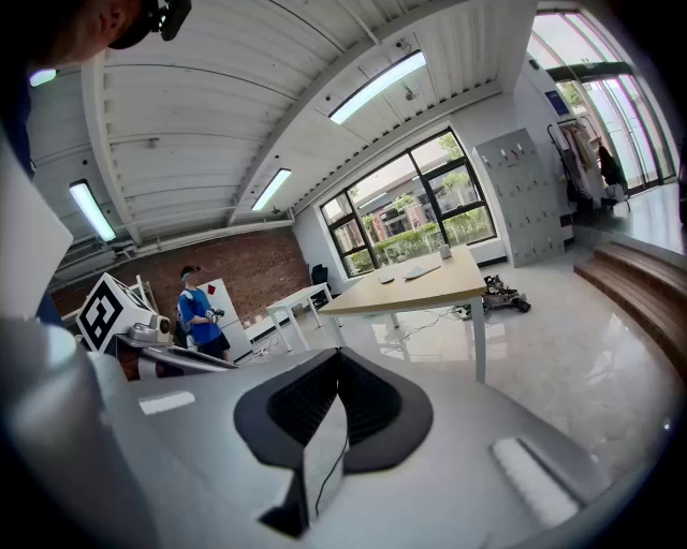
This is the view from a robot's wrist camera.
- For this image, is pixel (225, 309) less than 200 cm away from the camera? (yes/no)
- no
- How far is pixel (437, 350) from where the picture was taken? Tell me briefly.
- Looks like 117 cm.
- What's the distance from my viewpoint to pixel (427, 323)? Tell me briefly.
- About 161 cm from the camera.
- Distance from camera: which is greater, pixel (315, 154) or pixel (281, 314)? Tell me briefly.
- I'd go with pixel (281, 314).
